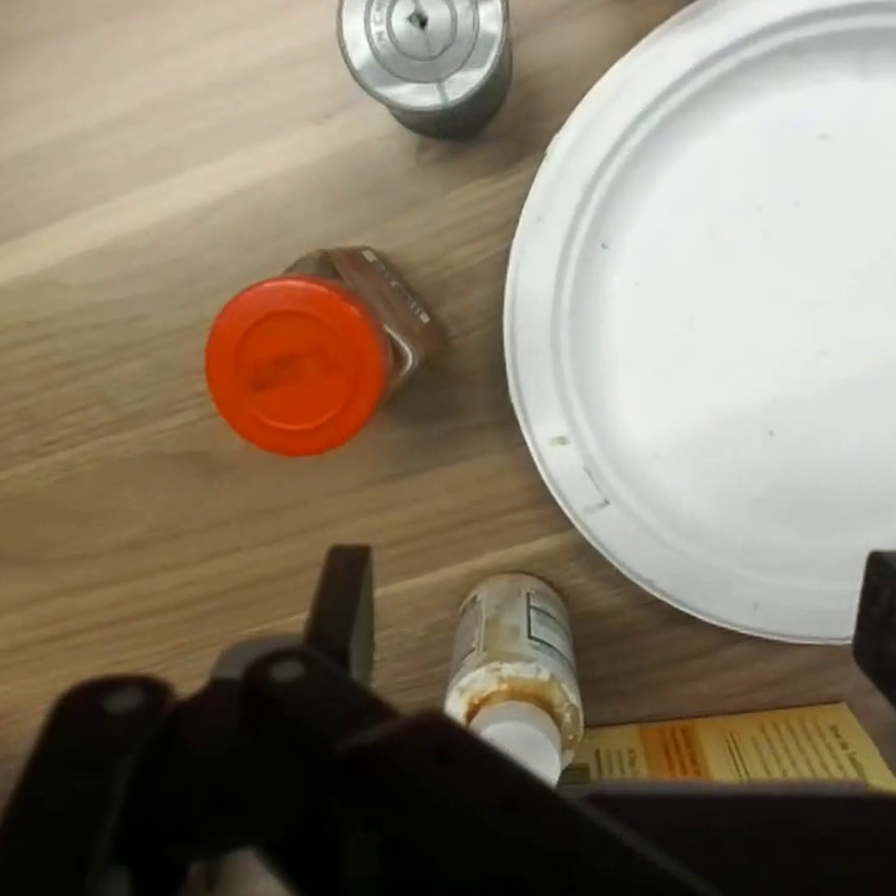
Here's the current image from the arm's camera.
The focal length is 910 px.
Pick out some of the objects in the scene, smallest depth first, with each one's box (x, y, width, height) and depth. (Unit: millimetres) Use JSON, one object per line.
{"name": "red-lidded spice jar", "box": [205, 246, 242, 209], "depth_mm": 216}
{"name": "silver-topped black canister", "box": [338, 0, 173, 138], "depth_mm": 239}
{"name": "small white-capped bottle", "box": [444, 574, 140, 210], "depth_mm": 262}

